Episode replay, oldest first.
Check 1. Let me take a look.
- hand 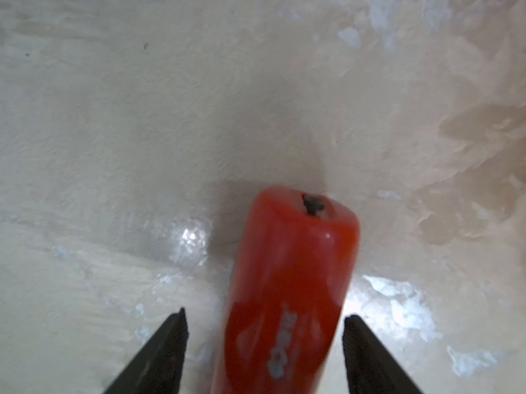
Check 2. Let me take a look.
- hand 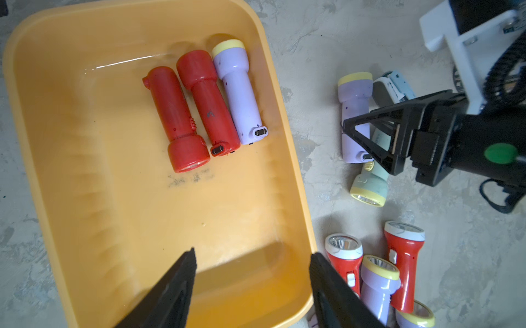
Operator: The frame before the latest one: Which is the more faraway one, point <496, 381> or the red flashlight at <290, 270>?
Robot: point <496, 381>
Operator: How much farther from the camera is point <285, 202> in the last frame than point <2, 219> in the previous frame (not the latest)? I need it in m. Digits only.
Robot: 0.135
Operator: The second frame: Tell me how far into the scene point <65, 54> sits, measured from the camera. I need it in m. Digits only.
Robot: 0.199
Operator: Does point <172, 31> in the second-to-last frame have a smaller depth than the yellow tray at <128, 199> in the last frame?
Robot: Yes
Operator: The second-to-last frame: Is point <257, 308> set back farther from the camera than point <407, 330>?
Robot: No
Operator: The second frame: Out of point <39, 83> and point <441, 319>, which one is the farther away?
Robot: point <441, 319>
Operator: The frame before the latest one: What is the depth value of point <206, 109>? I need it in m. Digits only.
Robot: 0.097
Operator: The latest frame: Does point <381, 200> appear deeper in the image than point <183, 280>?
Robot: Yes
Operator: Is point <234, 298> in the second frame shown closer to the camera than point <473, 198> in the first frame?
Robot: No
